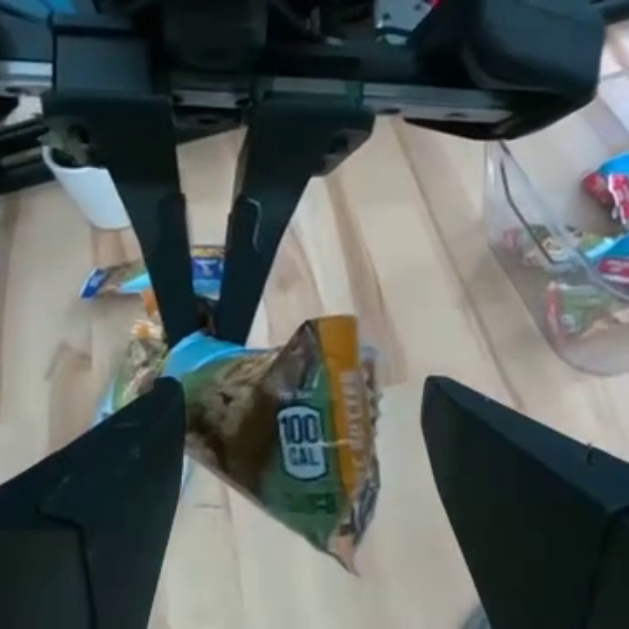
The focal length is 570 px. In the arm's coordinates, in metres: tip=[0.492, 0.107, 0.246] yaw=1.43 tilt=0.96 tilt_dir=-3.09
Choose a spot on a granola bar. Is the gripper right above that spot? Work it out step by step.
Granola bar: at (275, 439)
Spot straight below the gripper: (319, 410)
Offset right in the image: about -0.008 m
Offset up in the image: about -0.007 m
Image right, in the arm's axes = (cos(yaw), sin(yaw)) = (cos(1.43), sin(1.43)) = (0.140, 0.990)
Image up, in the arm's axes = (-sin(yaw), cos(yaw)) = (-0.990, 0.140)
Move = offset right * image right + offset up * image up = -0.008 * (0.140, 0.990) + (-0.007) * (-0.990, 0.140) = (0.006, -0.009) m
New position = tip + move = (0.492, 0.107) + (0.006, -0.009) = (0.498, 0.098) m
Distance to move = sqrt(0.006^2 + (-0.009)^2) = 0.011 m
Lined up (within 0.02 m)? 0.011 < 0.02, so yes
